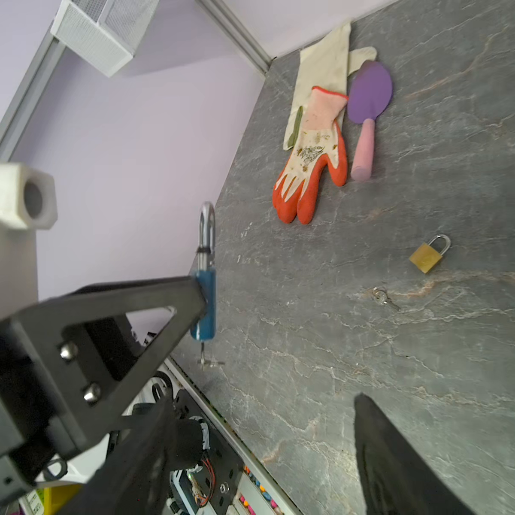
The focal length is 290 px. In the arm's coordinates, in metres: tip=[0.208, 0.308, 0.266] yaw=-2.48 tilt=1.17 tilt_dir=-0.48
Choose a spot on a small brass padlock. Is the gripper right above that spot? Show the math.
Small brass padlock: pixel (427, 256)
Going straight down, the gripper lands at: (466, 419)
Offset right in the image ≈ 0.011 m (measured in the arm's xy plane; from this camera angle, the point appears left of the landing spot)
Offset up in the image ≈ 0.144 m
Image right, in the arm's axes = (cos(yaw), sin(yaw)) = (cos(-2.48), sin(-2.48)) = (-0.789, -0.614)
Image up, in the arm's axes = (-sin(yaw), cos(yaw)) = (0.614, -0.789)
Move = offset right * image right + offset up * image up = 0.011 * (-0.789, -0.614) + 0.144 * (0.614, -0.789) = (0.080, -0.120) m
Target = tip + move = (0.208, 0.308) + (0.080, -0.120) = (0.288, 0.188) m
Length of the move = sqrt(0.080^2 + (-0.120)^2) = 0.144 m
Lined up (within 0.02 m)? 0.144 >= 0.02, so no
